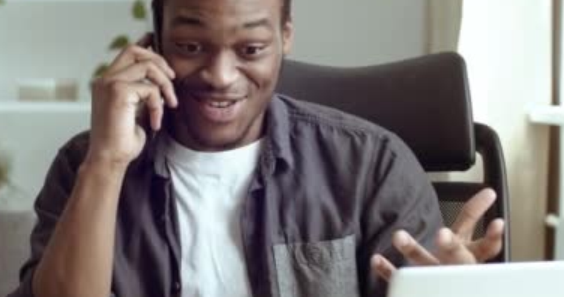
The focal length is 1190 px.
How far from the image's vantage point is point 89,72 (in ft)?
15.7

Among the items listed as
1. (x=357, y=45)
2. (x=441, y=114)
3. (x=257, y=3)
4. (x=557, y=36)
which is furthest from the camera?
(x=357, y=45)

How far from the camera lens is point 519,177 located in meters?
3.09

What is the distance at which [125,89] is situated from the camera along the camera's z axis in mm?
1285

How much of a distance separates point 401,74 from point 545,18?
4.84 ft

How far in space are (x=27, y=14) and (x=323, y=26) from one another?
3.99ft

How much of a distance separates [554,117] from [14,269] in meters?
1.35

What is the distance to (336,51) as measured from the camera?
4.48 metres

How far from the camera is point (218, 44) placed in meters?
1.29

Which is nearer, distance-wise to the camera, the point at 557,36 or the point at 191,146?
the point at 191,146

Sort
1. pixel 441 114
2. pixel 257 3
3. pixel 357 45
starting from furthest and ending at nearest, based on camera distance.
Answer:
pixel 357 45 > pixel 441 114 > pixel 257 3

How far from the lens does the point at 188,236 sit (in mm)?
1366

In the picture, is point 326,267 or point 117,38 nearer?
point 326,267

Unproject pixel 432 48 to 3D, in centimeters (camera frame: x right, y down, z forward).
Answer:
(52, -34, 408)

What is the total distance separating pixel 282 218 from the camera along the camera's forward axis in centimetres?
138

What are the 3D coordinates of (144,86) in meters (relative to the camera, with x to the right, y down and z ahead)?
(-0.15, -0.07, 1.28)

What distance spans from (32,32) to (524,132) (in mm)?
2378

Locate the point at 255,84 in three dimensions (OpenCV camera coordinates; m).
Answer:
(-0.03, -0.07, 1.33)

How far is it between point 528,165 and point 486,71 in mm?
308

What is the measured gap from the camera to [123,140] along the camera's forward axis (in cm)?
129

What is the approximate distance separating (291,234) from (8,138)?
3687mm

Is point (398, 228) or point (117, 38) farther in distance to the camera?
point (117, 38)

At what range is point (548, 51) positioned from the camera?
3.11 metres
